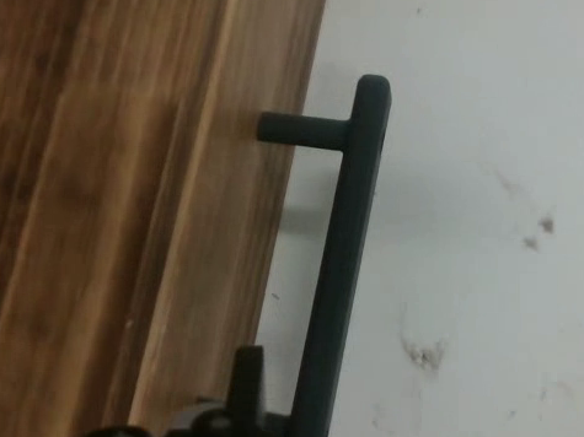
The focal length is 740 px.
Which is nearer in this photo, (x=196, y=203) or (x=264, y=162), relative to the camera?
(x=196, y=203)

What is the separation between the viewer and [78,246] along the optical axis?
26.3cm

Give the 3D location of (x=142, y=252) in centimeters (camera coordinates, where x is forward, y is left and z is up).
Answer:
(26.3, 5.3, -1.2)

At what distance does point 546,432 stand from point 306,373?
12.2 centimetres

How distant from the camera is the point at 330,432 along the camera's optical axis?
1.187ft

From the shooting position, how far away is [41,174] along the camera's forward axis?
27.3 cm

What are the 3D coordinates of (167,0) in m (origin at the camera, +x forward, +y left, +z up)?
(0.280, 0.046, 0.081)

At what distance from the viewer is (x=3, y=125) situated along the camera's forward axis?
0.924ft

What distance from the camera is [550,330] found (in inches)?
13.75

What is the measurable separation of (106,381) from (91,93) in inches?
4.11

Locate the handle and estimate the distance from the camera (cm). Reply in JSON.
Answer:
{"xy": [341, 248], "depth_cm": 31.0}

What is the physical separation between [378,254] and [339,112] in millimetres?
82

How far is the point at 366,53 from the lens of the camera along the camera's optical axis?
1.331 feet

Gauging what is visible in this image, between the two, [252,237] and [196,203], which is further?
[252,237]

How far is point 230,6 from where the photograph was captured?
0.290 m

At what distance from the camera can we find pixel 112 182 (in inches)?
10.51

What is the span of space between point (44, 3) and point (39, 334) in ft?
0.417

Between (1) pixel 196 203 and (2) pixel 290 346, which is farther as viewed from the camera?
(2) pixel 290 346
